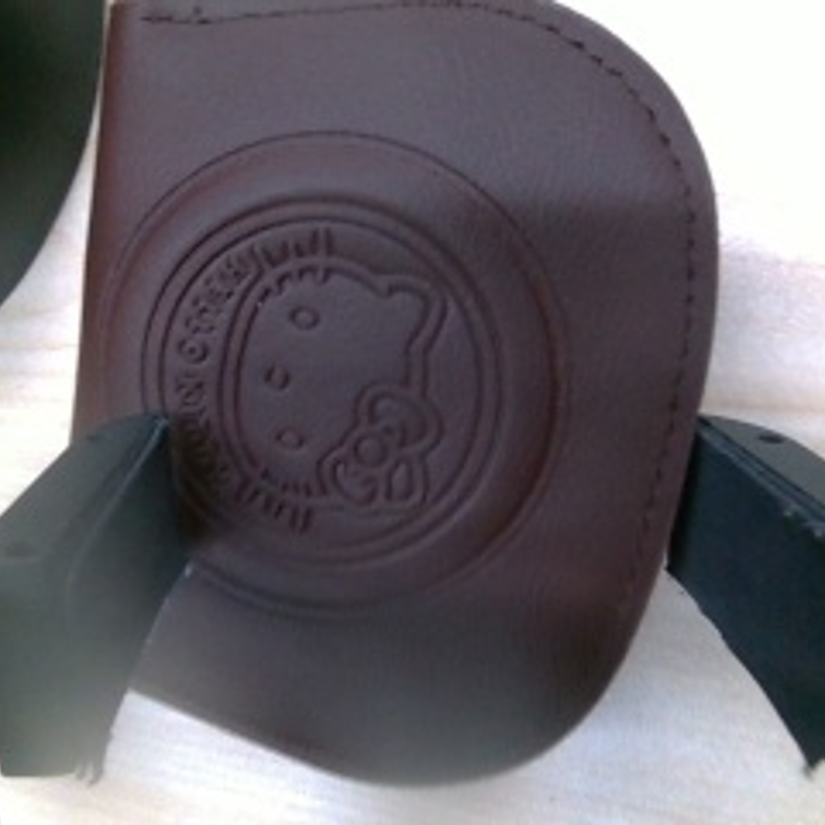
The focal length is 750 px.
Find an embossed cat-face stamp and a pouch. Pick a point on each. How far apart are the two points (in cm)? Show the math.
Embossed cat-face stamp: at (345, 390), depth ≈ 9.5 cm
Pouch: at (386, 207), depth ≈ 8.9 cm
Gap across the image ≈ 2.2 cm
Depth gap = 9.5 - 8.9 = 0.6 cm
Straight-line distance = sqrt(gap across the image^2 + depth gap^2) = sqrt(2.2^2 + 0.6^2) = 2.3 cm
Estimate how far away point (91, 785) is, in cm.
15.0
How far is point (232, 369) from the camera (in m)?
0.097
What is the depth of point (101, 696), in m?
0.073
